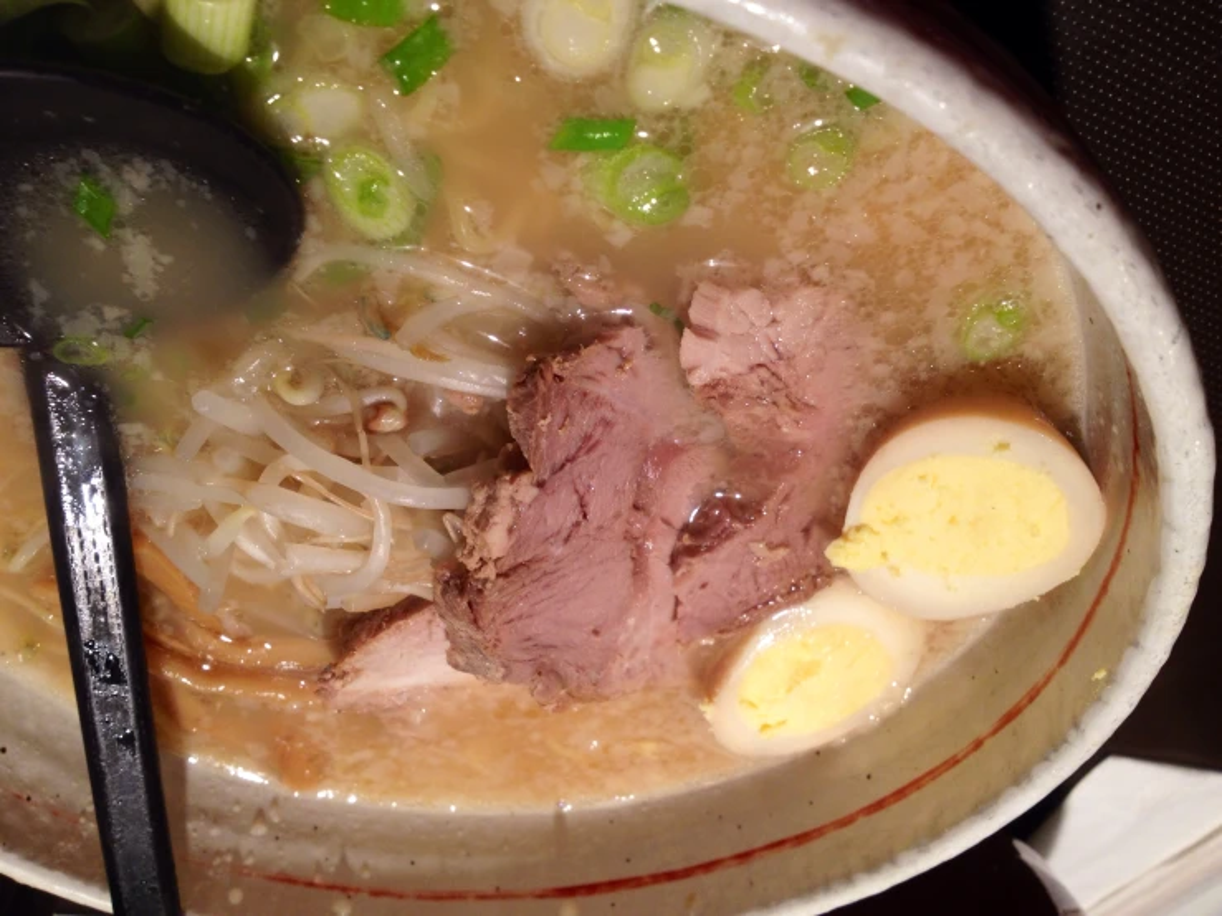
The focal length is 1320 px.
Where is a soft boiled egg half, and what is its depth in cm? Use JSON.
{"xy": [969, 515], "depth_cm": 26.2}
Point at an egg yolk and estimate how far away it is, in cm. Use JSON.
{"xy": [958, 520], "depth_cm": 26.2}
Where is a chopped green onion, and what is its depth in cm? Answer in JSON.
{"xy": [640, 184], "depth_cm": 23.5}
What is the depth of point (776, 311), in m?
0.248
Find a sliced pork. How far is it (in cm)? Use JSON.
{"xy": [655, 496], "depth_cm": 27.6}
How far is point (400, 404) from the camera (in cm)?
27.4
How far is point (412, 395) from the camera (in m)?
0.277
